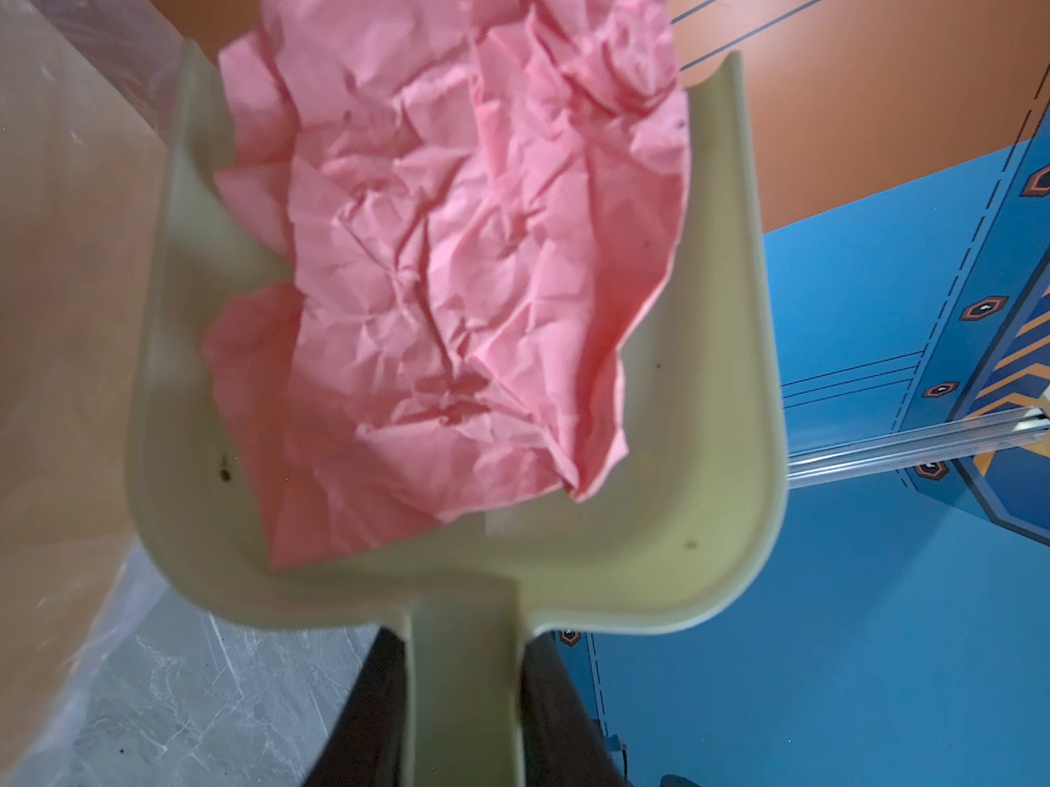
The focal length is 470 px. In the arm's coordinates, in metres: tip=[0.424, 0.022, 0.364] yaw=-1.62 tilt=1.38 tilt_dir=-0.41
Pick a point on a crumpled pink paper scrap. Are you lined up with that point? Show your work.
Crumpled pink paper scrap: pixel (447, 245)
Going straight down, the gripper lands at: (458, 632)
Gap right in the image ≈ -0.053 m
Gap up in the image ≈ 0.039 m
Image right, in the arm's axes = (cos(yaw), sin(yaw)) = (cos(-1.62), sin(-1.62)) = (-0.049, -0.999)
Image up, in the arm's axes = (-sin(yaw), cos(yaw)) = (0.999, -0.049)
Move = gap right × image right + gap up × image up = -0.053 × (-0.049, -0.999) + 0.039 × (0.999, -0.049) = (0.042, 0.051) m
Target = tip + move = (0.424, 0.022) + (0.042, 0.051) = (0.466, 0.073) m
Distance to move = √(0.042² + 0.051²) = 0.066 m
Lined up (within 0.02 m)? 0.066 ≥ 0.02, so no
